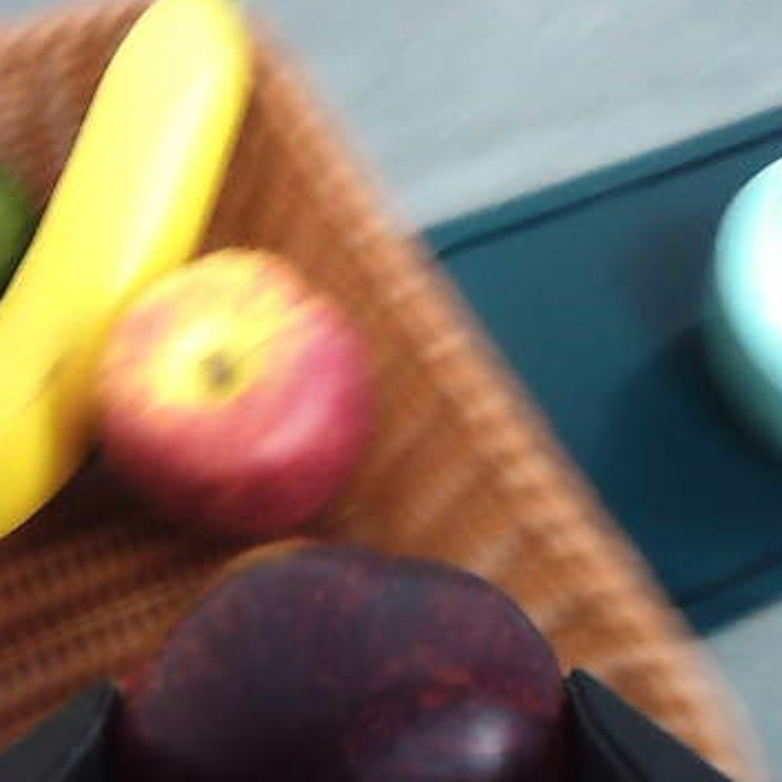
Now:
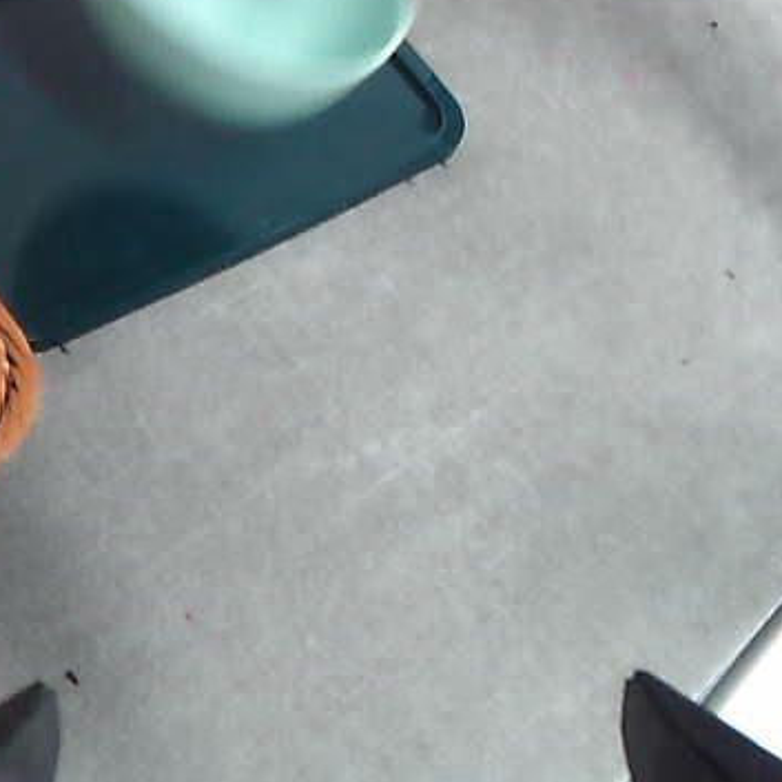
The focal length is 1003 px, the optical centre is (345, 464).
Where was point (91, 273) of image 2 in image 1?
[727, 556]
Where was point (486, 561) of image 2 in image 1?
out of view
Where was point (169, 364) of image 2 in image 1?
out of view
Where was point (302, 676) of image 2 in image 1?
out of view
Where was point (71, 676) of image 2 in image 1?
out of view
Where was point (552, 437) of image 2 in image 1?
out of view
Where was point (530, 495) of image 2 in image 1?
out of view
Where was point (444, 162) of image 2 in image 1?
out of view
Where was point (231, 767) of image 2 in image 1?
out of view
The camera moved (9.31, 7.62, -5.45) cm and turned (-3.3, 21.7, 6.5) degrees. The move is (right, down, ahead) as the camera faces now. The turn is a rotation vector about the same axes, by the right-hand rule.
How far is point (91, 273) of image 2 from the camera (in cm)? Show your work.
Match in image 1: (727, 556)
Lens distortion: small
Without the rotation = (727, 556) rotated by (3.3, -21.7, -6.5) degrees = (334, 473)
Shift in x = 334 - 91 = 243 px
Pixels from centre = 334 - 345 = -11 px
Depth = (focal length * move right - pixels from centre * move ahead) / shift = (1003 * 9.31 - (-11) * (-5.45)) / 243 = (9337.93 - 59.95) / 243 = 9277.98 / 243 = 38.2 cm
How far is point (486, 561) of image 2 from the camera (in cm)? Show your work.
Match in image 1: out of view, so can't triangulate
Depth: about 40.1 cm
